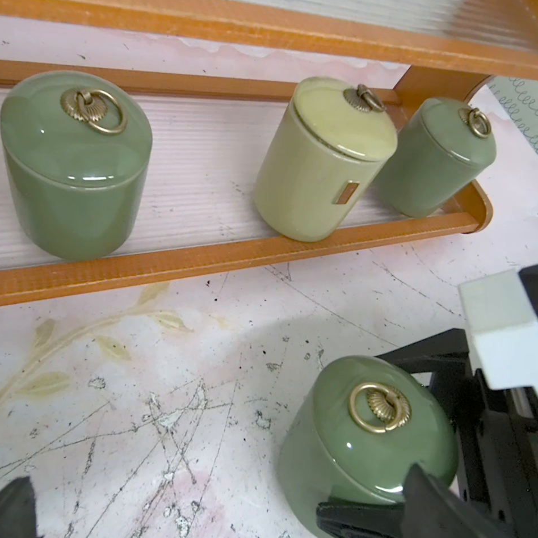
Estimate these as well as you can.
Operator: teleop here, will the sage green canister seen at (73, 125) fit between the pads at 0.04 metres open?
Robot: nope
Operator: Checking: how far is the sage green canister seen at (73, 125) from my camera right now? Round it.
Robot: around 18 centimetres
